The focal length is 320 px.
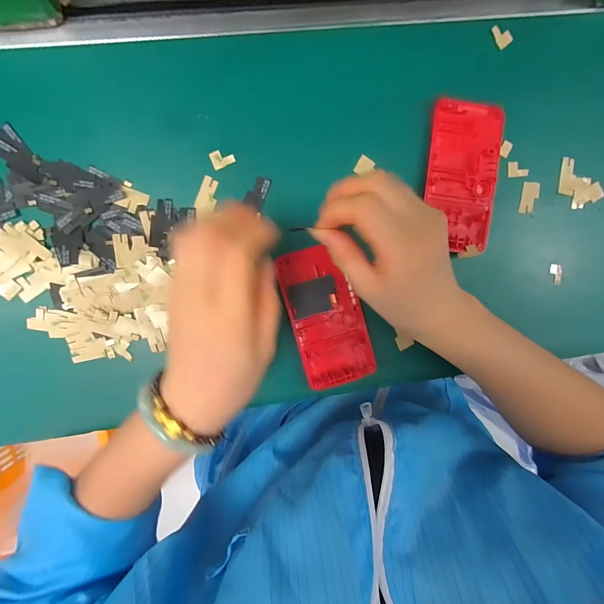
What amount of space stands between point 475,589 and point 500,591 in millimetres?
13

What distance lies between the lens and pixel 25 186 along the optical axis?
0.825ft

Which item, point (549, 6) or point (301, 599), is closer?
point (301, 599)

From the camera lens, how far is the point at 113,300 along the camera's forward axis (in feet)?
0.867

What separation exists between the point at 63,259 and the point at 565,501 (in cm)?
40.0

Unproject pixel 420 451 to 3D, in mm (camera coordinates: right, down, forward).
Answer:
(88, 113, 237)

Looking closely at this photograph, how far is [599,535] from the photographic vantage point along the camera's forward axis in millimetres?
185

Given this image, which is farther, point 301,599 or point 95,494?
point 95,494

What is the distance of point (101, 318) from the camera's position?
0.866 feet

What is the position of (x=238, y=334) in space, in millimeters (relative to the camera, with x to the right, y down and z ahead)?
(-35, 19, 180)

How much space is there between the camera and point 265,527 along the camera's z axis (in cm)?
21.4

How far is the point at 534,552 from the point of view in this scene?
18.6 cm

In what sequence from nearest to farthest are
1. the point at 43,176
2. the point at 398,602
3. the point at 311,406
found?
1. the point at 398,602
2. the point at 43,176
3. the point at 311,406

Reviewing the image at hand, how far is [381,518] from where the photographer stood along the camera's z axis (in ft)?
0.624

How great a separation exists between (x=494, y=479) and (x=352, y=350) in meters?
0.142

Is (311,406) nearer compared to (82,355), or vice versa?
(82,355)

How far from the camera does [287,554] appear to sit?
0.196m

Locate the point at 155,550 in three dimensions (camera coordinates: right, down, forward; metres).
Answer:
(-0.098, 0.166, 0.207)

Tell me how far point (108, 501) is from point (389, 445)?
200mm

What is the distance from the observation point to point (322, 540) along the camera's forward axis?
19.7 cm

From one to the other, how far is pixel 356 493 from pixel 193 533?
13.3cm

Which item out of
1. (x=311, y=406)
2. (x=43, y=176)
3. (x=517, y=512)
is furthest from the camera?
(x=311, y=406)

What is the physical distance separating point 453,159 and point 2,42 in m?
0.358
